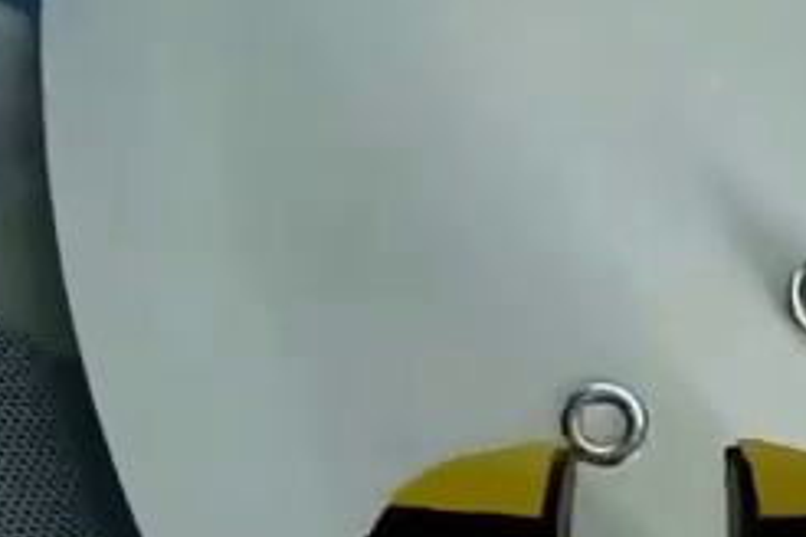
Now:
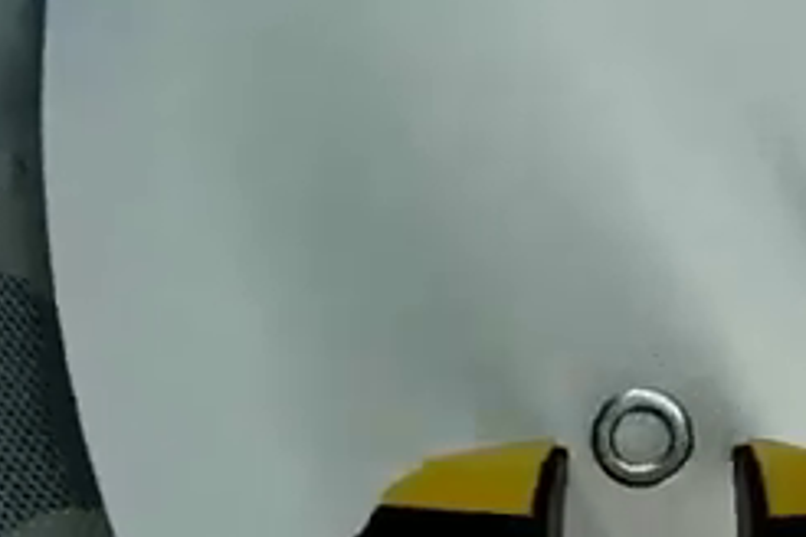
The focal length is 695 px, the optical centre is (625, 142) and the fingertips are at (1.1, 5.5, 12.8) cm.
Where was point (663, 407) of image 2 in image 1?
[621, 397]
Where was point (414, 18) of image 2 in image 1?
[380, 73]
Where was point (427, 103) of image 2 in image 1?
[396, 147]
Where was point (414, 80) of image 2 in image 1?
[383, 128]
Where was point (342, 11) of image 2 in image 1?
[316, 70]
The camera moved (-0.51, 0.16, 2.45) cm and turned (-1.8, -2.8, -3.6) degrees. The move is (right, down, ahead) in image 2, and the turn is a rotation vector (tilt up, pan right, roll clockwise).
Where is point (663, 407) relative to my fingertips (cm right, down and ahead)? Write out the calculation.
Match in image 1: (621, 397)
Lens distortion: small
Without the rotation = (621, 397) rotated by (1.8, 2.8, 3.6) degrees = (640, 373)
Shift in y = 373 - 407 = -34 px
Pixels from centre = 373 - 142 = 231 px
Depth = (focal length * move down - pixels from centre * move ahead) / shift = (695 * 0.16 - 231 * 2.45) / (-34) = (111.2 - 565.95) / (-34) = -454.75 / (-34) = 13.4 cm
Right of the camera ~ 0.8 cm
Down from the camera ~ 5.4 cm
Offset = (right, down, depth) - fingertips = (0.8, 5.4, 13.4) - (1.1, 5.5, 12.8) = (-0.3, -0.1, 0.6) cm
Between the fingers? maybe
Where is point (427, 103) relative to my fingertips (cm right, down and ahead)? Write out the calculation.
Match in image 1: (396, 147)
Lens distortion: too large to triangulate
Depth ~ 16.0 cm
Right of the camera = (x - centre x) * depth / focal length = (427 - 625) * 16.0 / 695 = -4.6 cm
Down from the camera = (y - centre y) * depth / focal length = (103 - 142) * 16.0 / 695 = -0.9 cm
Offset = (right, down, depth) - fingertips = (-4.6, -0.9, 16.0) - (1.1, 5.5, 12.8) = (-5.7, -6.4, 3.2) cm
Between the fingers? no
